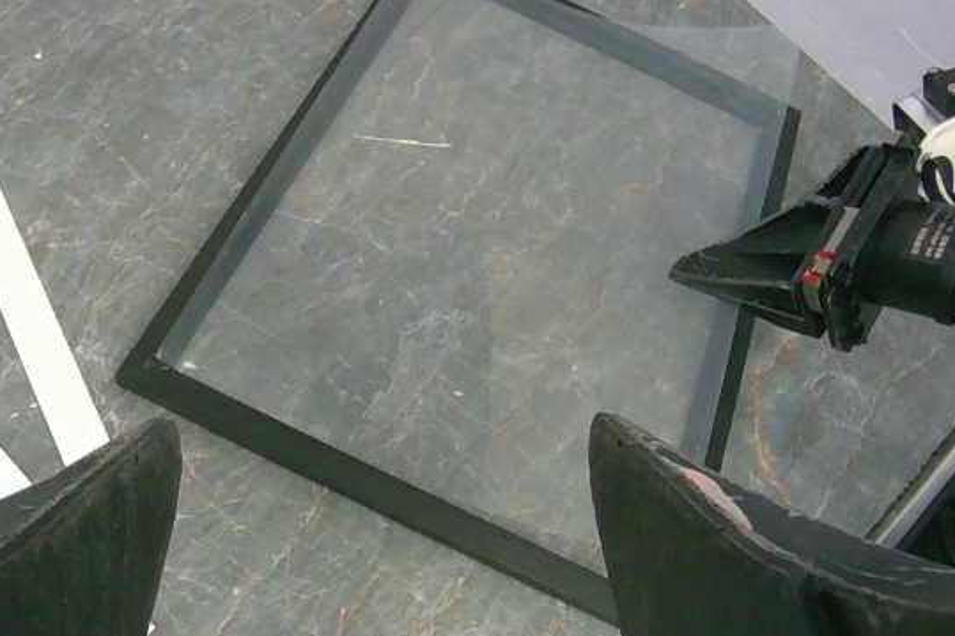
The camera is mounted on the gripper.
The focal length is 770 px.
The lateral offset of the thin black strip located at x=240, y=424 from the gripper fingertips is 82 mm to the left.
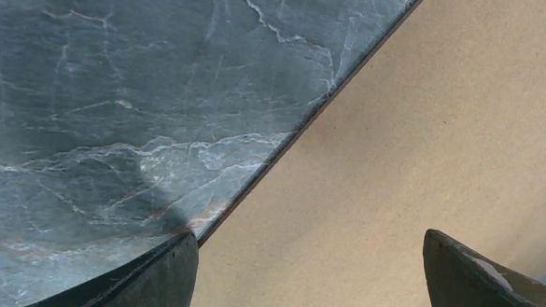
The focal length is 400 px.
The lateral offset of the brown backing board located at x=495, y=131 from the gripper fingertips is 92 mm to the right.
